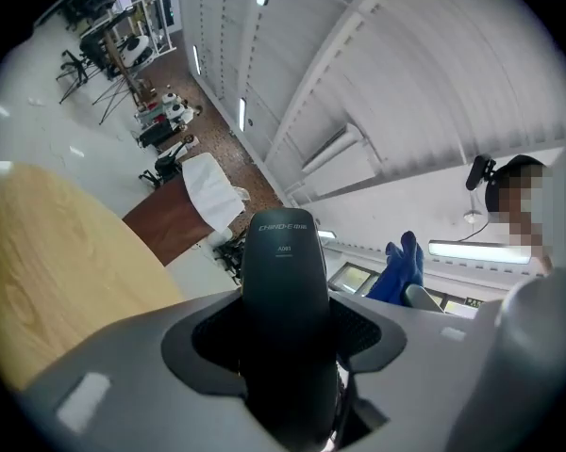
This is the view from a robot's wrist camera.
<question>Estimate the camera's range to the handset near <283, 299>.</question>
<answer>Around 0.09m</answer>
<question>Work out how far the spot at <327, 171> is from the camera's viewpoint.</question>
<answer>Around 2.10m</answer>
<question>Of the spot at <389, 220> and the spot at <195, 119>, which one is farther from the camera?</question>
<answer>The spot at <195, 119></answer>
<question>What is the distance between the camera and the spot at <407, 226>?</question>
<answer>Around 1.77m</answer>
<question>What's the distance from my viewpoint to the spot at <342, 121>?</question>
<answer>Around 1.63m</answer>
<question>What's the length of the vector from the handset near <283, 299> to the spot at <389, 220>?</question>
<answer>Around 2.63m</answer>
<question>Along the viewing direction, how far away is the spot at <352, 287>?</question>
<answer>Around 2.95m</answer>
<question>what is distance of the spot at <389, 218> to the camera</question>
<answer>Around 2.02m</answer>
